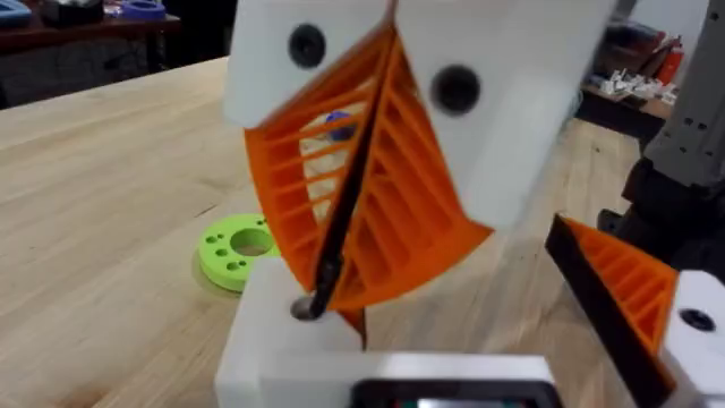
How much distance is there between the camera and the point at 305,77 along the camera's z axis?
4.82 inches

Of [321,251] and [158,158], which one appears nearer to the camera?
[321,251]

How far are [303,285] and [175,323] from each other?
0.214 m

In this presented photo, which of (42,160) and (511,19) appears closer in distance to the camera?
(511,19)

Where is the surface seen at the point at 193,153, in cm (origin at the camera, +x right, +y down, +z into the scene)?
(-20.4, -6.7, 50.6)

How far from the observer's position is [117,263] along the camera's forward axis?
348mm

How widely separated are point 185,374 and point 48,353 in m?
0.092

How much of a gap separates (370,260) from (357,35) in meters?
0.070

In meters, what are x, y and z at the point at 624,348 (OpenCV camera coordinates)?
(0.113, 0.060, 0.175)

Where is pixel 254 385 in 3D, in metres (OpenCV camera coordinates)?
(-0.026, 0.044, 0.102)

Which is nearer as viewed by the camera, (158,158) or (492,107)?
(492,107)

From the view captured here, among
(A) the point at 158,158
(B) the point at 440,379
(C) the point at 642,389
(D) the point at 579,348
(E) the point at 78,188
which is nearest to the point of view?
(B) the point at 440,379

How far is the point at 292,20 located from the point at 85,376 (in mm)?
273

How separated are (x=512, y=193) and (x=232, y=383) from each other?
86mm

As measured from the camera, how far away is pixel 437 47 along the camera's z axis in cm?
10.6

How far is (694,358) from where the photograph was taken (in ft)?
0.483

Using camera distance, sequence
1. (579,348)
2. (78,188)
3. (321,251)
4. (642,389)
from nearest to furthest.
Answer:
(321,251) → (642,389) → (579,348) → (78,188)

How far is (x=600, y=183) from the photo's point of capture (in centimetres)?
65.9

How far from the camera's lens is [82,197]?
1.330ft

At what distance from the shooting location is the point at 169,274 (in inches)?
13.72

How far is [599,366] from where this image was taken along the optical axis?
355 mm

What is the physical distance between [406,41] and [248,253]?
306 mm

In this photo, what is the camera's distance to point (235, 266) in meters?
0.348
